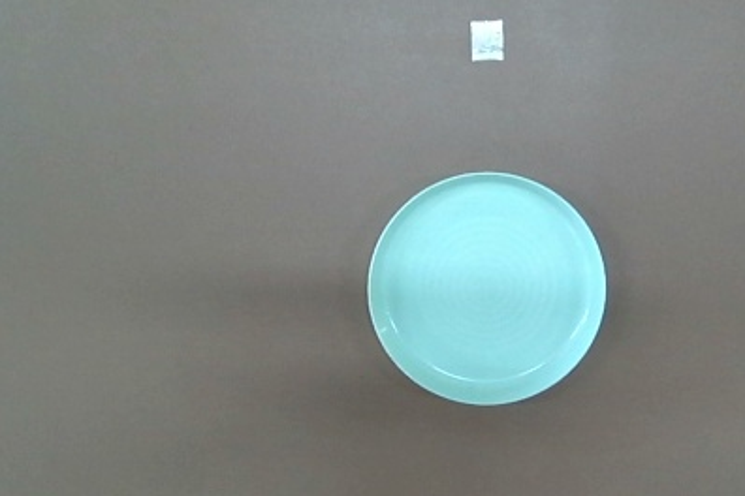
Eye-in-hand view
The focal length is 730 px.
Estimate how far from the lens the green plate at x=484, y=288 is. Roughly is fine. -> 23 in
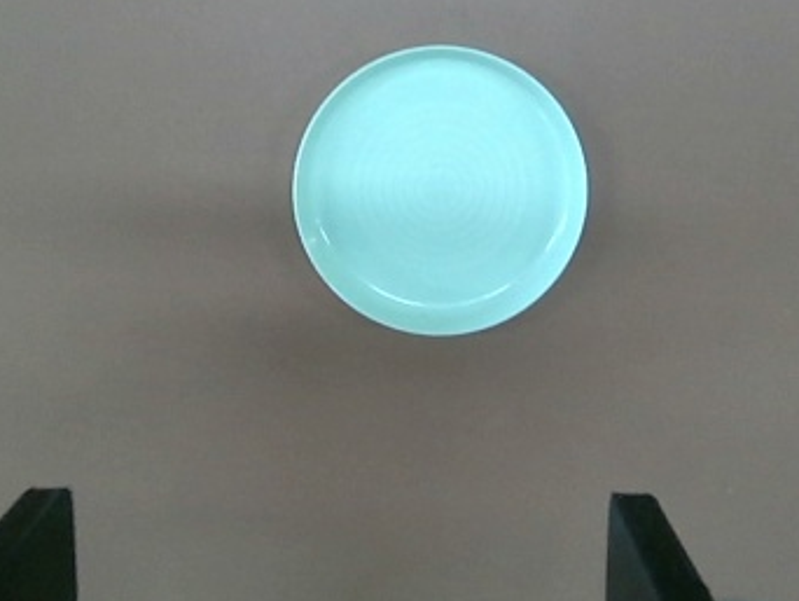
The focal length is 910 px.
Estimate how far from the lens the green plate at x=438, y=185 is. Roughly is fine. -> 23 in
